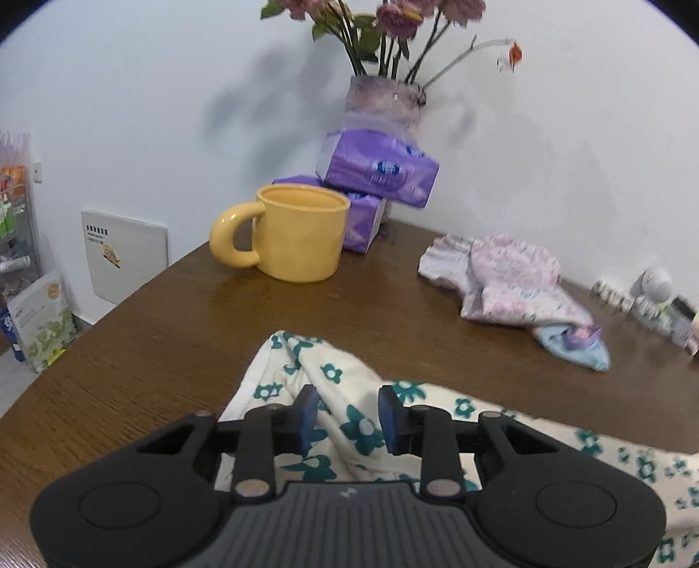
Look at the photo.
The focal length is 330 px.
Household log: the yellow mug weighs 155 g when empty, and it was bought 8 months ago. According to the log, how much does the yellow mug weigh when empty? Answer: The yellow mug weighs 155 g when empty.
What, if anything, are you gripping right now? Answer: Nothing; the jaws are open
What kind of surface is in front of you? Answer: A brown wooden tabletop
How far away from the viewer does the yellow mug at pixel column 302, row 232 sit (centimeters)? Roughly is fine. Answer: approximately 29 cm
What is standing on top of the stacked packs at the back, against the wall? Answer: It is a vase with flowers in it.
